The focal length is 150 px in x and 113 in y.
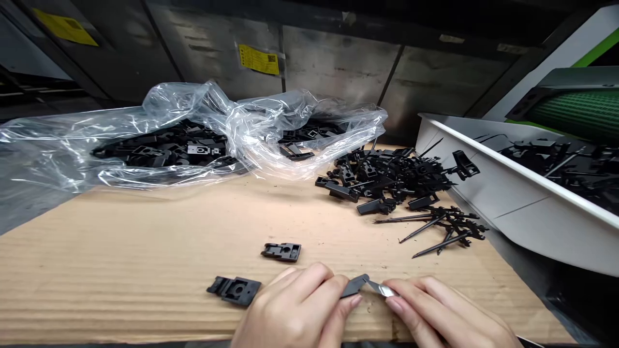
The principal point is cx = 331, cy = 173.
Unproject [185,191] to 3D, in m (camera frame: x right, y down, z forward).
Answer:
(-0.211, 0.034, 0.223)

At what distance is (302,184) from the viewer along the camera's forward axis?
265 millimetres

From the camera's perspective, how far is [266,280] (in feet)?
0.486

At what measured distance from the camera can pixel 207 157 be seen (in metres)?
0.250

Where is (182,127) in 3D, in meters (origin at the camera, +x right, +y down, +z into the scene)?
(-0.305, -0.126, 0.316)

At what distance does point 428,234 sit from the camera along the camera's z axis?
214 mm

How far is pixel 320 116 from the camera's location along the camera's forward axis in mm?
405

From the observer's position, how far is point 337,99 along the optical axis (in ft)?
1.136

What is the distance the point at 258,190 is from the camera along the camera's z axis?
24.2cm

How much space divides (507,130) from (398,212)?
0.533 metres

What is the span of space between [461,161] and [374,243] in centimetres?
20.8

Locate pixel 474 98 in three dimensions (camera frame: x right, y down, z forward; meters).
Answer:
(0.394, -0.273, 0.422)

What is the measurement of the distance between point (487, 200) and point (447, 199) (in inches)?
2.10

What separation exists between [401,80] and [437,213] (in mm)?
423

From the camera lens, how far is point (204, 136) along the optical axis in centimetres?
28.2

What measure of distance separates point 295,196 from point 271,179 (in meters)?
0.065

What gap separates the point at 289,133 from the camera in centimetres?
36.9
